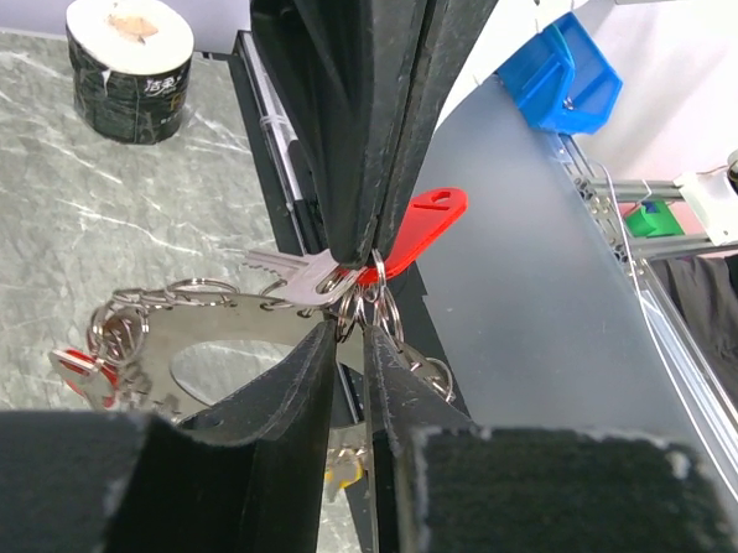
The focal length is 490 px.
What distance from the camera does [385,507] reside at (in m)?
0.055

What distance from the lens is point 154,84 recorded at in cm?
43.1

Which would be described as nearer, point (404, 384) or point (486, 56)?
point (404, 384)

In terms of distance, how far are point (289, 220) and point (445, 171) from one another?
0.257 meters

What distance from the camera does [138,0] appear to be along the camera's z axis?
1.444 feet

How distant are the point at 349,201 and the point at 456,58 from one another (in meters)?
0.039

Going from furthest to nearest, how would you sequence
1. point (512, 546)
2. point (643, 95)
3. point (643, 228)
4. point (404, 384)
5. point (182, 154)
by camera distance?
point (643, 95) > point (643, 228) > point (182, 154) > point (404, 384) > point (512, 546)

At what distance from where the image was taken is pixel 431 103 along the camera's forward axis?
0.109 metres

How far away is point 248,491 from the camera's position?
5.2 cm

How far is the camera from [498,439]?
33mm

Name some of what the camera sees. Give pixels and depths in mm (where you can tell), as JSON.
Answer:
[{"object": "keyring", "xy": [171, 298]}, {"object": "red key", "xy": [425, 220], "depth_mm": 143}]

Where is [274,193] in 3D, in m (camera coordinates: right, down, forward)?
(-0.105, -0.092, 0.539)

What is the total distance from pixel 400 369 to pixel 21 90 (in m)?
0.538

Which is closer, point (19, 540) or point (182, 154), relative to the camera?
point (19, 540)

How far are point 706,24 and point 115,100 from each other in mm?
1192

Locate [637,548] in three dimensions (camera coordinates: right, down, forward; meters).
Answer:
(0.016, 0.016, 0.029)

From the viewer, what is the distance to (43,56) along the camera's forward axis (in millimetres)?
496

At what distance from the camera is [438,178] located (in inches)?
26.00
